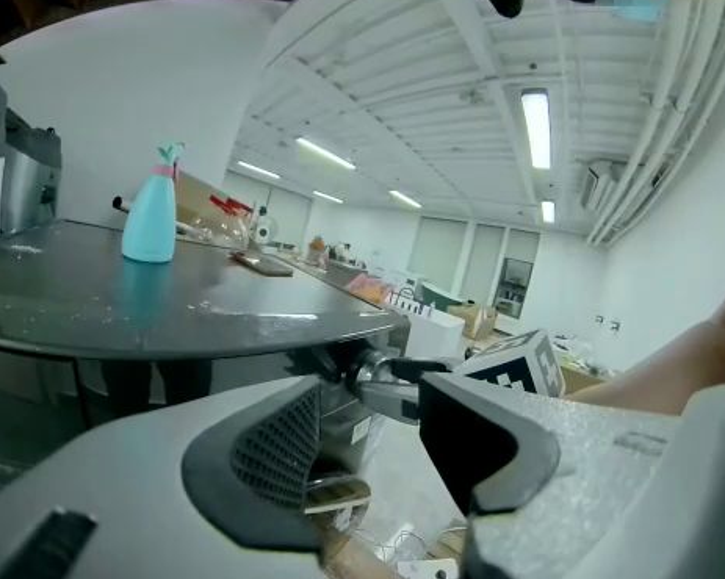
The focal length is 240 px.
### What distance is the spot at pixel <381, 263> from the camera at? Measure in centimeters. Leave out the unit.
553.3

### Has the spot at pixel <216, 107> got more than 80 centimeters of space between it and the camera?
yes

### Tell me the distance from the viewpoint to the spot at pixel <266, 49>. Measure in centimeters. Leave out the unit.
130.6

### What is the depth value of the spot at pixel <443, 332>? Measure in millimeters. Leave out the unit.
2858

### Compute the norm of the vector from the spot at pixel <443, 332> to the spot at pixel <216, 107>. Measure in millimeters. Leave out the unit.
3151

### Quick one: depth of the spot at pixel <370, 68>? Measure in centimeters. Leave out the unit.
168.6

